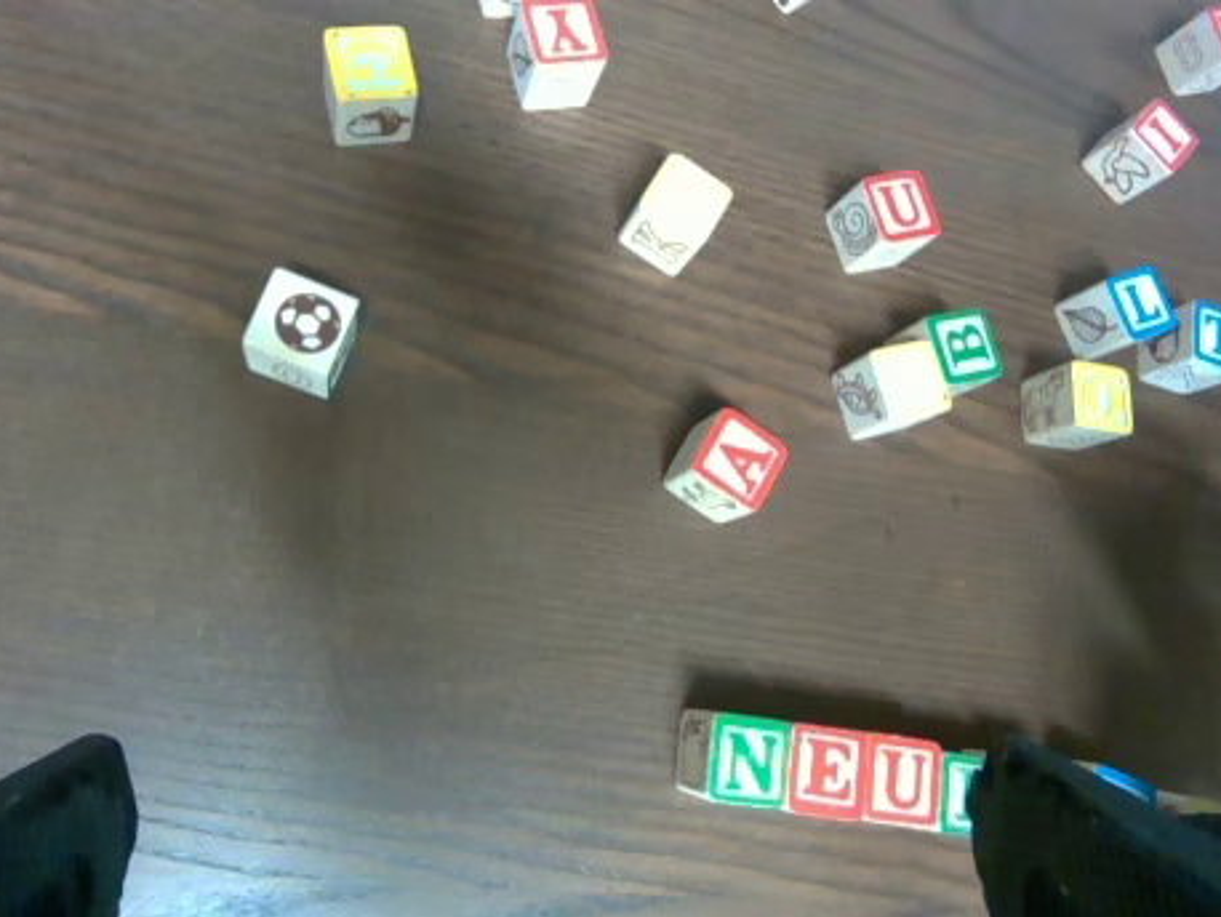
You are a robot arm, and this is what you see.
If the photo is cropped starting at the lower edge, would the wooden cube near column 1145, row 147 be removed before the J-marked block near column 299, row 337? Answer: no
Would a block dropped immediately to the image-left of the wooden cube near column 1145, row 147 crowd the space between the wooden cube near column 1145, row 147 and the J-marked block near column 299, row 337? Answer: yes
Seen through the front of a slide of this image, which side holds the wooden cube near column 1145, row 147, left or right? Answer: right
